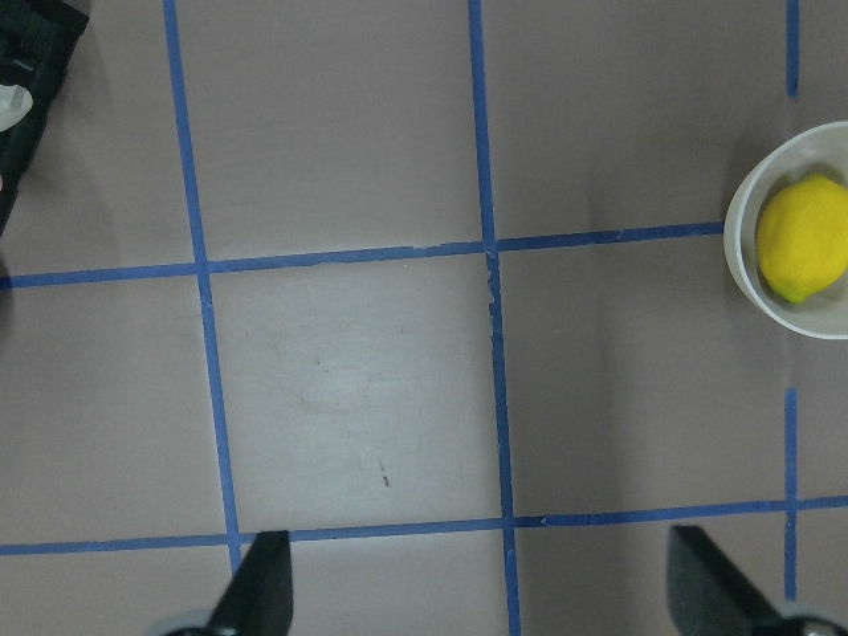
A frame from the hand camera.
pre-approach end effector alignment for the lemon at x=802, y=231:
Right by 25.3cm, up by 8.9cm.
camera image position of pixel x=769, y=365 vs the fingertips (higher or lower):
Higher.
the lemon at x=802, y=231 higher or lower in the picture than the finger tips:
Higher.
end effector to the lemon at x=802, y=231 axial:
29.3cm.
